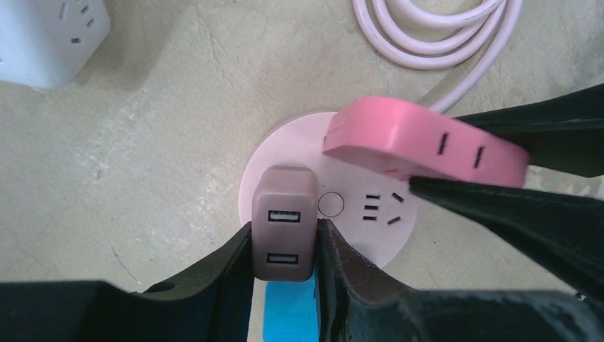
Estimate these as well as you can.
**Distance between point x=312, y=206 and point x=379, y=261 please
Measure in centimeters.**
About 8.1 cm

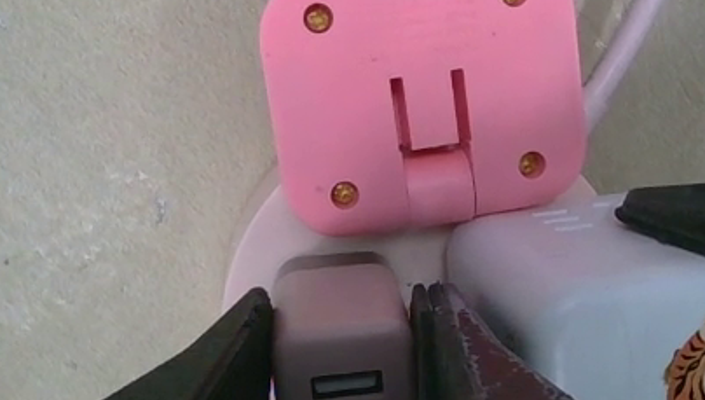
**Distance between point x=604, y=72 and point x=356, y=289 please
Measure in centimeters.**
About 10.2 cm

